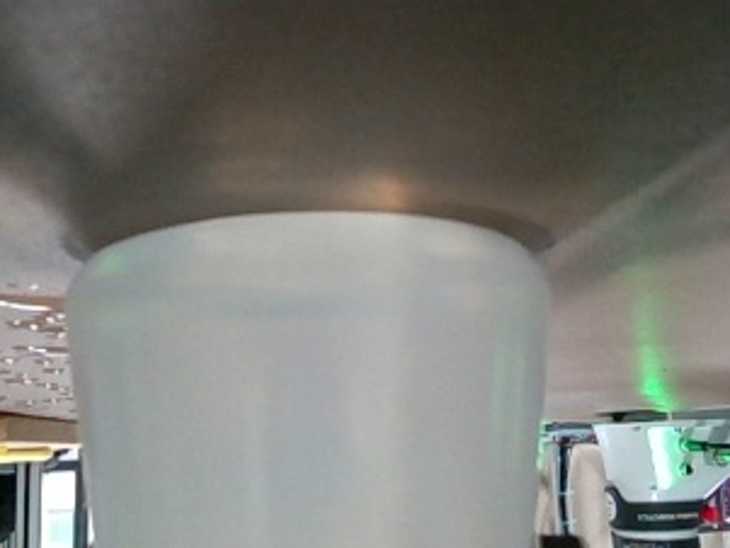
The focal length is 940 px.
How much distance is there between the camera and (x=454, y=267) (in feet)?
0.38

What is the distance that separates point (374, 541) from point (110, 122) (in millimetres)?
58

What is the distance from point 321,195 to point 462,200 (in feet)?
0.06

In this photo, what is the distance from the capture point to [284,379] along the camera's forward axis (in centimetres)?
11.0

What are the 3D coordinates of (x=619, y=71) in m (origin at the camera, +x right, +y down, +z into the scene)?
(0.021, -0.016, 0.074)

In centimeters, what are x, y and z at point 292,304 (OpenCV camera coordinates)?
(-0.8, 0.3, 11.0)

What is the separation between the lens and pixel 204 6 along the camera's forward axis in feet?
0.20

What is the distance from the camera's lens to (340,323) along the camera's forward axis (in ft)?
0.36

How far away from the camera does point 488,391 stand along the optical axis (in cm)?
12.0

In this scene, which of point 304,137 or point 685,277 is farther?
point 685,277

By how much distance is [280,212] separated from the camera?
11.3 cm

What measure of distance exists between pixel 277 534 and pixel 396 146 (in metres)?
0.05

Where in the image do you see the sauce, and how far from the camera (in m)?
[314, 440], 0.110 m

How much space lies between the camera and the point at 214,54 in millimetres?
69

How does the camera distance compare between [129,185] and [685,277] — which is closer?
[129,185]

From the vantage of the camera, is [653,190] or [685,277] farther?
[685,277]

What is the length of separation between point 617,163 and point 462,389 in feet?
0.11

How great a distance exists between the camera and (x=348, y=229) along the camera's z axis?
0.11 metres
